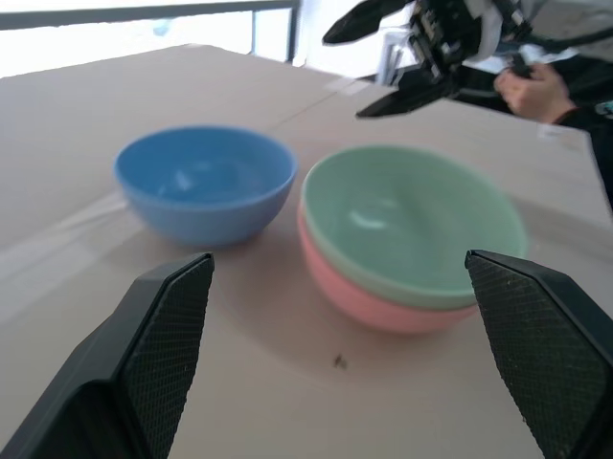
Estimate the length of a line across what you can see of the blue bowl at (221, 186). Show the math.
Actual size ~ 12.0 cm
Edge pixels: (122, 186), (290, 186)
Size in the image = 290 - 122 = 168 px
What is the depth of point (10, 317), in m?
0.239
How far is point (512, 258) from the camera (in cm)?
8.8
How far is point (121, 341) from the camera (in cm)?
6.1
